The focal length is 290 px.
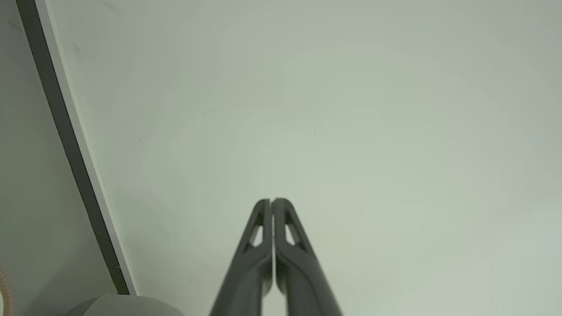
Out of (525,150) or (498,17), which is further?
(525,150)

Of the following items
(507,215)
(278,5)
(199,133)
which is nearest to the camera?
(278,5)

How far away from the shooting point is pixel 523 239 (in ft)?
2.717

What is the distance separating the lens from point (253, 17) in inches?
23.29

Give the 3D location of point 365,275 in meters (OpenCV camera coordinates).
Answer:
(0.258, 0.361, 0.876)

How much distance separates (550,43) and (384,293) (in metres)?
0.759

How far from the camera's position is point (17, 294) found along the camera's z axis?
0.525 m

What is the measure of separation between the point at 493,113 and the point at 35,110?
3.333 feet

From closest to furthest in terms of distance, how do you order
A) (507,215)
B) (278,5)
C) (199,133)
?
(278,5) < (199,133) < (507,215)

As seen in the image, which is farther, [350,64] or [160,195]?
[160,195]

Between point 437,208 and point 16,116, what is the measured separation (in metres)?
1.000

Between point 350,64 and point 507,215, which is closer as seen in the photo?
point 350,64

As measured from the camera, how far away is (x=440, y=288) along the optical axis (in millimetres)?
901

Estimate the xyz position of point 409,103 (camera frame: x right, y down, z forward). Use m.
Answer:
(0.284, -0.120, 0.673)

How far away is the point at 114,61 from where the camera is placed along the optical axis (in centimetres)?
61.3

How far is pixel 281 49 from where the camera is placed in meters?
0.617

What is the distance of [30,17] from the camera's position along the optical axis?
566 mm

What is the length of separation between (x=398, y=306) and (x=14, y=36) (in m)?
1.228

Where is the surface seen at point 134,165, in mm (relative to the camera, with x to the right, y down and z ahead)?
(-366, 18, 712)

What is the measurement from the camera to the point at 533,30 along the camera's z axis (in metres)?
0.617

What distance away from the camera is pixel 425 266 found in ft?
2.836

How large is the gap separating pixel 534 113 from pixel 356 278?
0.618 m

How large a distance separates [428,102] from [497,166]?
0.263 meters
